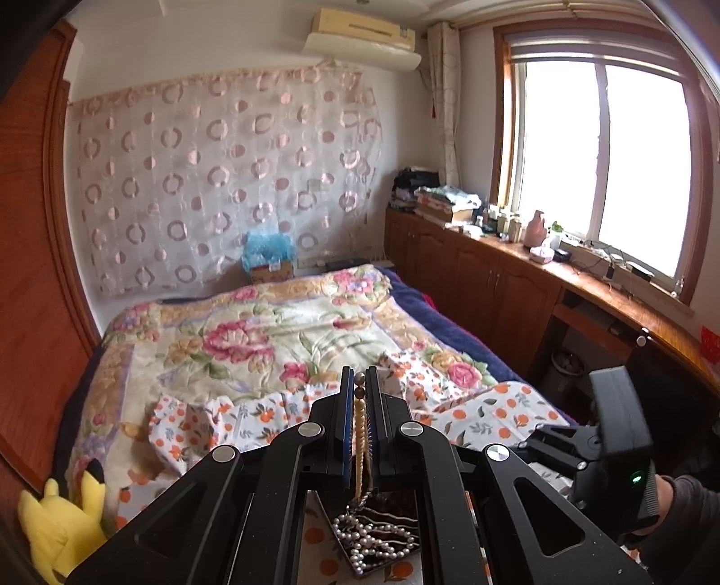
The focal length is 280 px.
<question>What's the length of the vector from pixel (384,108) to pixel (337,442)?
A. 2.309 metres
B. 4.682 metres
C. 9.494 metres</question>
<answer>A.</answer>
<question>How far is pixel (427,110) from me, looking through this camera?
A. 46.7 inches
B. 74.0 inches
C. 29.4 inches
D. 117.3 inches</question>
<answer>B.</answer>
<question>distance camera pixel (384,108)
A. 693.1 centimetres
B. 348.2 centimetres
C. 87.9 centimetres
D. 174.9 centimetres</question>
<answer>D.</answer>
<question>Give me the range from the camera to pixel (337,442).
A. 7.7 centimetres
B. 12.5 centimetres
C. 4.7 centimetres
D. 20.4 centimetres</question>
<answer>A.</answer>
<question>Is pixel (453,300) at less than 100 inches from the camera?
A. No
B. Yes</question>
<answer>B.</answer>
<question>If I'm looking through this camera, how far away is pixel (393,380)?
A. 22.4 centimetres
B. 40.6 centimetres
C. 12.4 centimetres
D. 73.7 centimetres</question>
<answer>D.</answer>
